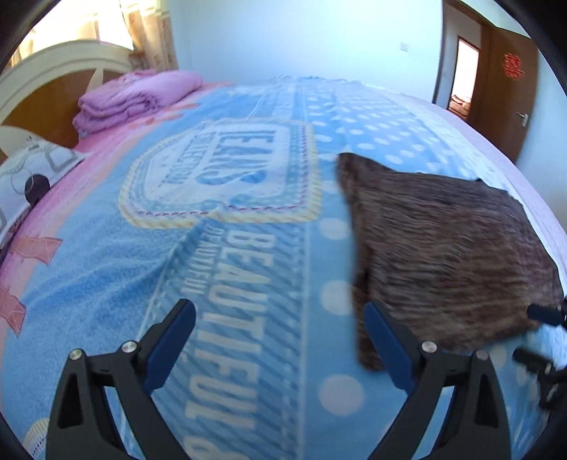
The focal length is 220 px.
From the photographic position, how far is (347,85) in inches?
31.82

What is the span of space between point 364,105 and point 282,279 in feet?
2.08

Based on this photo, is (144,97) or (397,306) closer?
(397,306)

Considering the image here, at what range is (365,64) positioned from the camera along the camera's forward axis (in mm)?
1378

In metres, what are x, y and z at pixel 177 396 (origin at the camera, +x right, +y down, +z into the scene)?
(-0.066, 0.103, 0.105)

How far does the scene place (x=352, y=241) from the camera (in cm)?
19.2

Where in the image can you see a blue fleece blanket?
(247, 283)

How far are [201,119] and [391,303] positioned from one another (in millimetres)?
513

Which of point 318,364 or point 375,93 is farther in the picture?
point 375,93

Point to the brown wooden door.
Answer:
(510,88)

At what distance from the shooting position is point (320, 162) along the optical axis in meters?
0.28

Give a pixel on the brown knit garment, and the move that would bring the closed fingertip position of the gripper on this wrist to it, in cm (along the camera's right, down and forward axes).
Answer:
(446, 255), offset (17.4, -2.0, 4.2)

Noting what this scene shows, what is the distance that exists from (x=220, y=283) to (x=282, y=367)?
3.13 inches

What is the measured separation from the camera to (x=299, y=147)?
0.31m

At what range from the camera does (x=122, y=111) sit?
53.9cm

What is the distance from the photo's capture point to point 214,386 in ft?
0.37

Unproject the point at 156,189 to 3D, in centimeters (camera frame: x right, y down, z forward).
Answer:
(-16.2, -7.0, 25.5)

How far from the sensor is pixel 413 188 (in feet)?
0.75

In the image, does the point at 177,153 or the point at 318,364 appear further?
the point at 177,153

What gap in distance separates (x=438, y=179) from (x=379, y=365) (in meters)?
0.25
